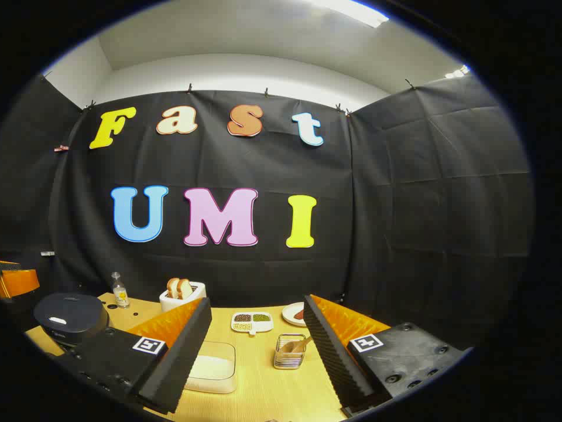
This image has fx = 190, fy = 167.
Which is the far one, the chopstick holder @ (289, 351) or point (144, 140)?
point (144, 140)
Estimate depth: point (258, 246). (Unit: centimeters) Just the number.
90.8
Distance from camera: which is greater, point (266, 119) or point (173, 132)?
point (266, 119)
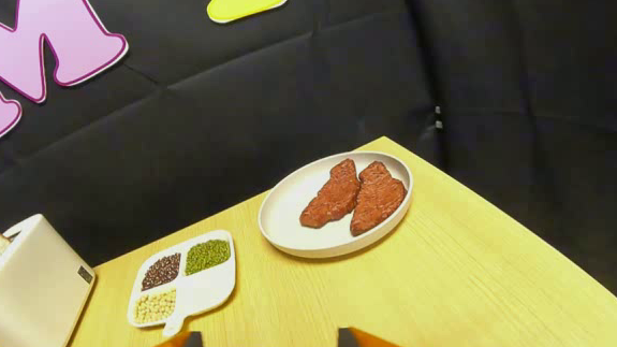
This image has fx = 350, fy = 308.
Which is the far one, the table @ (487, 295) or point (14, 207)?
point (14, 207)
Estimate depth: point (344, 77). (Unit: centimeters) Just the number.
68.8
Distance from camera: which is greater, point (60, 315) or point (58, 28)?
point (58, 28)
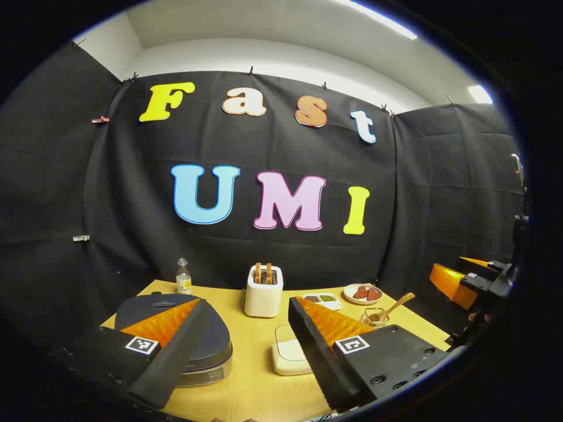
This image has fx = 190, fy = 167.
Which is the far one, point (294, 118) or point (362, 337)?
point (294, 118)
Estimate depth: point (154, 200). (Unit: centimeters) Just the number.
74.7
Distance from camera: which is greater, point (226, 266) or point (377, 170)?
point (377, 170)
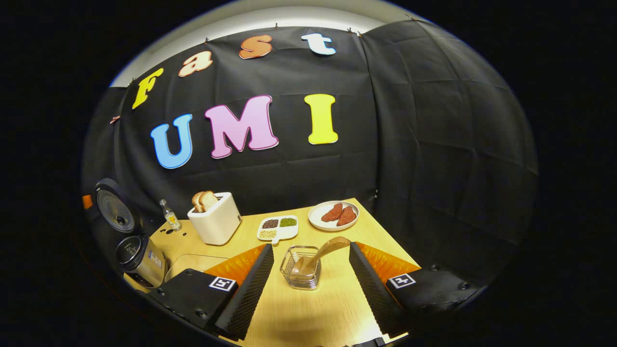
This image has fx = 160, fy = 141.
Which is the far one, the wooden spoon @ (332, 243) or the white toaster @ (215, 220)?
white toaster
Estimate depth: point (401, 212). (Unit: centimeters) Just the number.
77.7
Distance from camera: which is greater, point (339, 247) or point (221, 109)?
point (221, 109)
